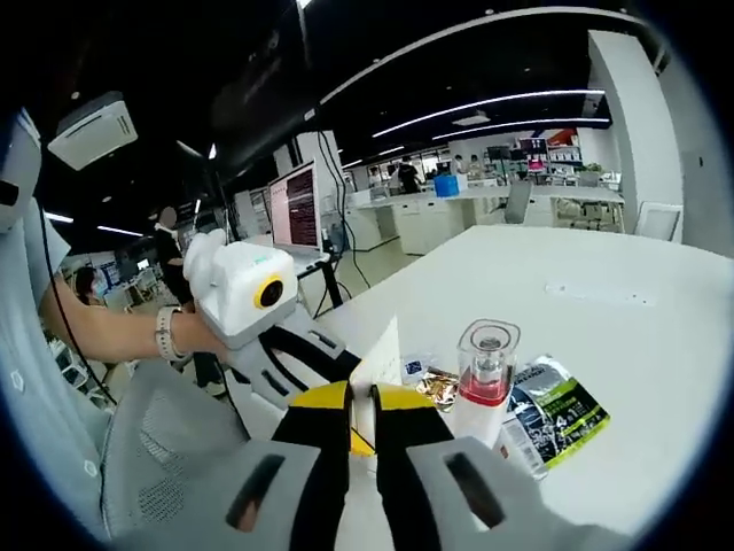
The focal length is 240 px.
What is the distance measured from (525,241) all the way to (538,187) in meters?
2.22

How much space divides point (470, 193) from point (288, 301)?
288.7 centimetres

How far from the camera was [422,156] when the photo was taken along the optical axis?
5.06 m

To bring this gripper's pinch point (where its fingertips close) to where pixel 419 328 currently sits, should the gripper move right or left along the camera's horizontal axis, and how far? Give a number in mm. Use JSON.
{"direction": "right", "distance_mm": 92}

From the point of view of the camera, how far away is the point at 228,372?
0.42 metres

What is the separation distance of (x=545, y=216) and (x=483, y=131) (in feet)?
13.95

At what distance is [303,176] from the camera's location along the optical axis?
562 millimetres

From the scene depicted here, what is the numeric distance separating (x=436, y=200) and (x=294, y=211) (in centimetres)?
233.1

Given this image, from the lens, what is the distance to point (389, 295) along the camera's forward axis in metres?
0.61

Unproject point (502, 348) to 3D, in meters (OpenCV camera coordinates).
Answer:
(0.086, 0.046, 0.127)

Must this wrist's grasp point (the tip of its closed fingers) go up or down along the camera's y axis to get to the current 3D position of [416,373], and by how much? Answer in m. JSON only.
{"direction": "down", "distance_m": 0.091}

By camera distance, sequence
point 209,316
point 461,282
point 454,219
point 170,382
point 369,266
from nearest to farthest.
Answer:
point 209,316
point 170,382
point 461,282
point 454,219
point 369,266

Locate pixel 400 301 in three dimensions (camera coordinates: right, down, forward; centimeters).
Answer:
(8.6, 6.2, 56.4)

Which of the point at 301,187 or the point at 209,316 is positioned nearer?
the point at 209,316

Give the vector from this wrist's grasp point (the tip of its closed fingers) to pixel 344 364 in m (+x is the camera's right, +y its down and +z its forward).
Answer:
(-0.028, 0.019, 0.063)

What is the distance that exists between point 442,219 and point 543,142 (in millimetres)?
3235

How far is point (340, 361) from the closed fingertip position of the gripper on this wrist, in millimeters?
73

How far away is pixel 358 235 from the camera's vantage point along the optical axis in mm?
3865

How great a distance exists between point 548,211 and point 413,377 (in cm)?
220.5

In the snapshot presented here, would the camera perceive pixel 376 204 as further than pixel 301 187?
Yes

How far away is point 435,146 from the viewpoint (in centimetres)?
494.8

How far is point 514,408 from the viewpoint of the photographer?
0.707 feet

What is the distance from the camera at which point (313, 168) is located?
51.8 centimetres

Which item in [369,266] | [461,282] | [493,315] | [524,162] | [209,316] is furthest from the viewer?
[524,162]

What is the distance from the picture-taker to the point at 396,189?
4599mm

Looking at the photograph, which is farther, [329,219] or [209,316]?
[329,219]

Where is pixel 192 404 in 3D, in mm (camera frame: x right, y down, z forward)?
(-246, 185, 242)
